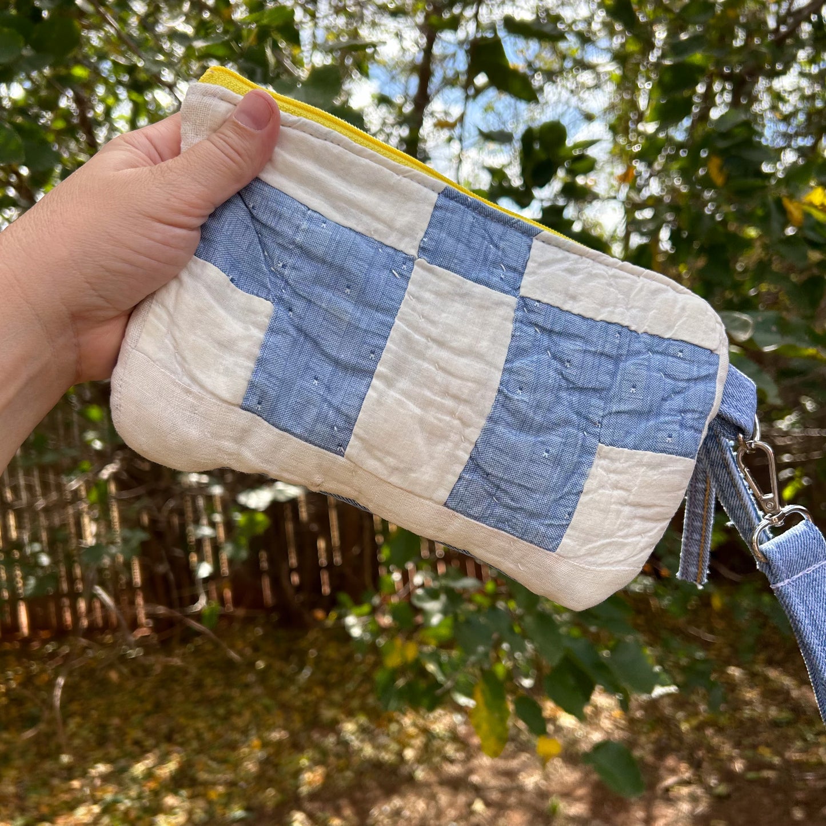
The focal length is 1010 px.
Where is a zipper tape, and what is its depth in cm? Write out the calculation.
Position in the image: (350, 132)
Opposite edges: (208, 70), (575, 241)
Apparent span = sqrt((575 - 208)**2 + (241 - 70)**2) = 405 px
Actual span ~ 15.7 cm
Depth = focal length * actual span / apparent span = 1010 * 15.7 / 405 = 39.2 cm
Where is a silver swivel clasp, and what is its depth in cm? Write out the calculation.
Position in the image: (763, 497)
Opposite edges: (755, 417), (766, 562)
Apparent span = sqrt((766 - 755)**2 + (562 - 417)**2) = 145 px
Actual span ~ 5.5 cm
Depth = focal length * actual span / apparent span = 1010 * 5.5 / 145 = 38.3 cm
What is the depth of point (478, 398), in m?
0.392
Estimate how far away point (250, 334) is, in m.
0.383
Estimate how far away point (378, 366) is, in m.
0.390
